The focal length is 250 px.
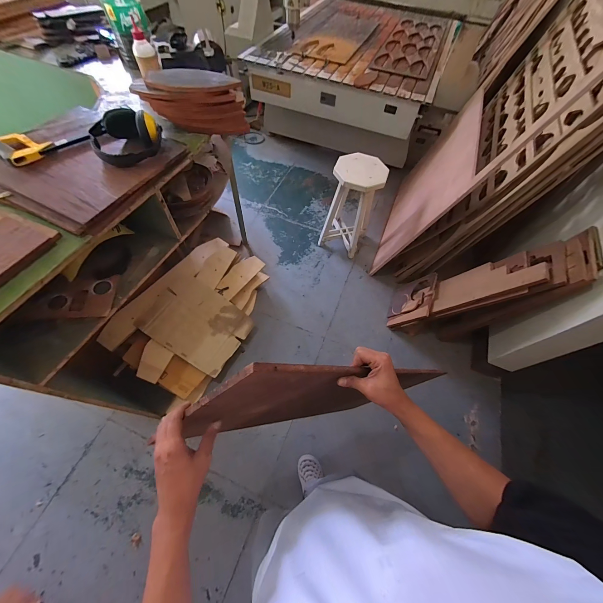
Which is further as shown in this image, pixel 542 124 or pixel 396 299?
pixel 396 299

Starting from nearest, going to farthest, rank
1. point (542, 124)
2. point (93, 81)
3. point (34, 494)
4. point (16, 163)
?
point (16, 163), point (542, 124), point (93, 81), point (34, 494)

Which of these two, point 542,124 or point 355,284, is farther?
point 355,284

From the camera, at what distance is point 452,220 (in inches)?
57.91

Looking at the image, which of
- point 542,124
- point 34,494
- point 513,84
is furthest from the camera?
point 513,84

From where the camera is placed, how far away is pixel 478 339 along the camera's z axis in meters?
1.519

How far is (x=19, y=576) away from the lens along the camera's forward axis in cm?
106.4

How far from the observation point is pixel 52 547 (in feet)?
3.710

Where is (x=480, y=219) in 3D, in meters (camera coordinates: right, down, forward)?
(0.968, -0.444, 1.369)

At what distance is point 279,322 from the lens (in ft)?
5.619

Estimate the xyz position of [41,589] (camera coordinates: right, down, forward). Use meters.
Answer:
(-1.074, 1.190, 1.047)

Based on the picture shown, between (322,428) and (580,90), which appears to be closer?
(580,90)

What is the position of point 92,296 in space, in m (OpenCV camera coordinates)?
(-0.651, -0.015, 0.791)

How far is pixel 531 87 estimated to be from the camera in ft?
4.592

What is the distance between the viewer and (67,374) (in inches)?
44.20

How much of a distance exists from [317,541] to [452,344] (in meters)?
1.601

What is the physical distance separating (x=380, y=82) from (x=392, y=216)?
0.950 metres

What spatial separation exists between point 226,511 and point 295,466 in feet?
1.230

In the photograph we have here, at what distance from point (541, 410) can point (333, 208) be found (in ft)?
5.609

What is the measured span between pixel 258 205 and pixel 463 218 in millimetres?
1546

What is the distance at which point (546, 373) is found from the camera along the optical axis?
51.59 inches

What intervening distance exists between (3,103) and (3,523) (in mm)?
2149

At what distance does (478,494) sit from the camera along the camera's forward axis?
0.366m
